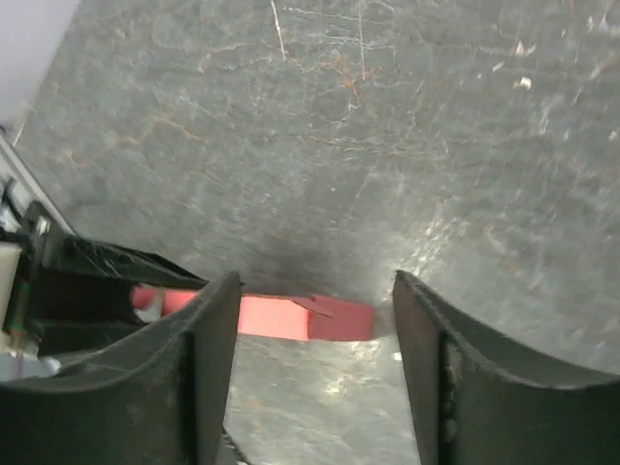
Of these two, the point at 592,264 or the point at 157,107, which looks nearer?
the point at 592,264

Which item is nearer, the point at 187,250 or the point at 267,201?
the point at 267,201

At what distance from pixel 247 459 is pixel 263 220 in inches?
7.69

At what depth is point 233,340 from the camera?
0.138 m

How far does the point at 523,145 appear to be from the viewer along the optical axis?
288 mm

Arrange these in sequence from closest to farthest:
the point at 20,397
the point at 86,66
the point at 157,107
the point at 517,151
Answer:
the point at 20,397, the point at 517,151, the point at 157,107, the point at 86,66

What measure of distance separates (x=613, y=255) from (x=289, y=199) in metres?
0.235

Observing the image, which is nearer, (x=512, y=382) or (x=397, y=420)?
(x=512, y=382)

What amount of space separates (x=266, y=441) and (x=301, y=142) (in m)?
0.245

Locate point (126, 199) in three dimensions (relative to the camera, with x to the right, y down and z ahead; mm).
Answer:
(-201, -37, 499)

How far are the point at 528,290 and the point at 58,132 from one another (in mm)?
595

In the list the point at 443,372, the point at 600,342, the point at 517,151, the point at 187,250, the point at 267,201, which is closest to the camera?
the point at 443,372

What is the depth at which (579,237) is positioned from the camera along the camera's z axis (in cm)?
26.4

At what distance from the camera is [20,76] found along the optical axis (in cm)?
68.3

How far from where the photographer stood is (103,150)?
53.8 centimetres

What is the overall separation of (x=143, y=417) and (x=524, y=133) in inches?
11.41

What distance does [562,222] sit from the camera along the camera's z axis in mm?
269

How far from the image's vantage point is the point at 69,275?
0.282 metres

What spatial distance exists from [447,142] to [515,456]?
280 mm

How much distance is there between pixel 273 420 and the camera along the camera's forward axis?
35.7 centimetres

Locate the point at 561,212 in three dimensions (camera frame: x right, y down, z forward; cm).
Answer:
(15.4, -1.2, 27.0)

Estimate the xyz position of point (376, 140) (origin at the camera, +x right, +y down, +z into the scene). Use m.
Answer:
(0.052, -0.071, 0.345)

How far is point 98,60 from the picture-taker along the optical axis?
1.888ft
